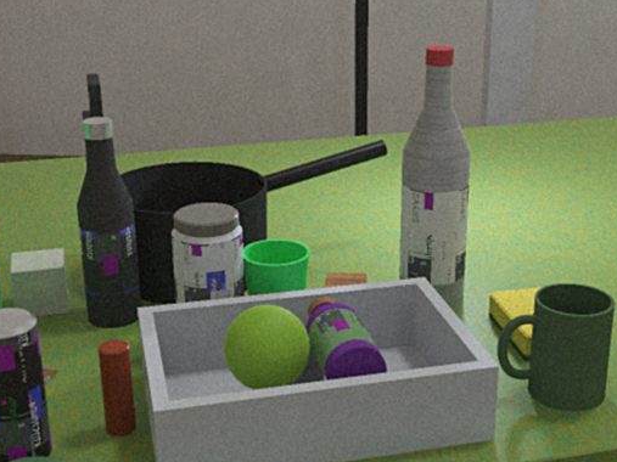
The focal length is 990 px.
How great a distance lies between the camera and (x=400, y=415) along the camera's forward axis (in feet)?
2.834

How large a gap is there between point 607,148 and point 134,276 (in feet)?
3.235

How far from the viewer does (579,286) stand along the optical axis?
3.169 feet

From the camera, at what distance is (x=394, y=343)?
105.6 centimetres

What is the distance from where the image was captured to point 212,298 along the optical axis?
101.8 cm

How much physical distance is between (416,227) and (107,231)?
33.7 centimetres

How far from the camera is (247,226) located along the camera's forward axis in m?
1.176

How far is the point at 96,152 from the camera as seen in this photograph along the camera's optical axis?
1058mm

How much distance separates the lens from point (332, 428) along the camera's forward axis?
0.853 m

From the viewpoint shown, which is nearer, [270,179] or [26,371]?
[26,371]

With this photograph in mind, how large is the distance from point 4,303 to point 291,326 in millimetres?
458

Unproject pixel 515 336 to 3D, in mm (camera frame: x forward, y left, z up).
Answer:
(1049, -220, -112)

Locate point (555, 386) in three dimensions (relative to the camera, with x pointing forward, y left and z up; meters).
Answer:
(0.934, -0.234, -0.147)

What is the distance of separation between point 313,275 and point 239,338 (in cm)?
38.3

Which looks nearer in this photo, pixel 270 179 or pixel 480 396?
pixel 480 396

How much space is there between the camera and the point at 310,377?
94.4cm
